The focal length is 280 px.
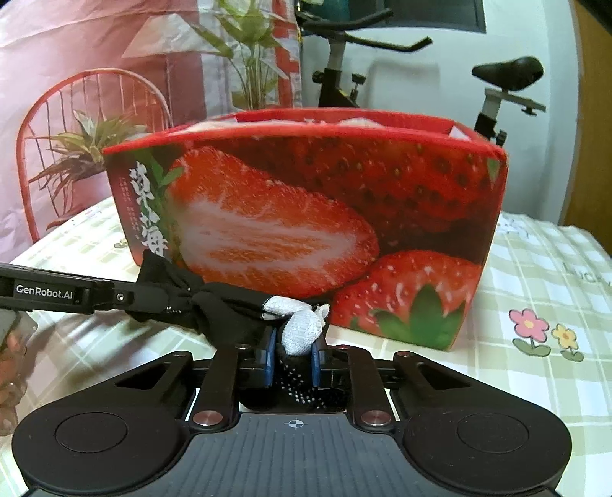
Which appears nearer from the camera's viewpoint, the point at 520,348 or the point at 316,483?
the point at 316,483

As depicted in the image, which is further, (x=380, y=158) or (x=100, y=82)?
(x=100, y=82)

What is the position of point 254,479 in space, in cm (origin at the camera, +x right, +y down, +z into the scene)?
(-0.7, 3.7, 4.0)

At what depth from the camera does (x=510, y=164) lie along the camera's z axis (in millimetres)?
831

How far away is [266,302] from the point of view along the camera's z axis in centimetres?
16.8

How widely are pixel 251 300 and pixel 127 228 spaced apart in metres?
0.172

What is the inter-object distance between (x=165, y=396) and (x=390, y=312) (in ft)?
0.451

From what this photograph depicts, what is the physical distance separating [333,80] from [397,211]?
1035mm

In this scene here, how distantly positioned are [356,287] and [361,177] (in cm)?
6.6

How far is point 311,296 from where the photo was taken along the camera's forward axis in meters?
0.185

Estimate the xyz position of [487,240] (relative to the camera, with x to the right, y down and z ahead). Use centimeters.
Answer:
(9.7, -1.3, 11.7)

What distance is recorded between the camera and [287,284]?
0.189 meters

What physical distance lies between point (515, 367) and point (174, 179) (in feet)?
0.887

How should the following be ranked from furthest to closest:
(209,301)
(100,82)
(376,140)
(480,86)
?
(480,86)
(100,82)
(209,301)
(376,140)

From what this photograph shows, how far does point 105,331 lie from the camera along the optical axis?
19.7 cm

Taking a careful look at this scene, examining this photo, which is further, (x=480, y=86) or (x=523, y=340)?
(x=480, y=86)

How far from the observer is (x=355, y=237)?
14.9 centimetres

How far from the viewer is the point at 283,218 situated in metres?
0.162

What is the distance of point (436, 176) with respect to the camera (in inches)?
4.44

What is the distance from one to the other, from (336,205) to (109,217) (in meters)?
0.433

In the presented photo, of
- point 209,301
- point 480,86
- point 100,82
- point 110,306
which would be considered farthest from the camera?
point 480,86

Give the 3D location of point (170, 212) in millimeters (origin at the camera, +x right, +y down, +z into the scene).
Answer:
(-94, -42, 204)

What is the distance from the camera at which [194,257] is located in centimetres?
21.9
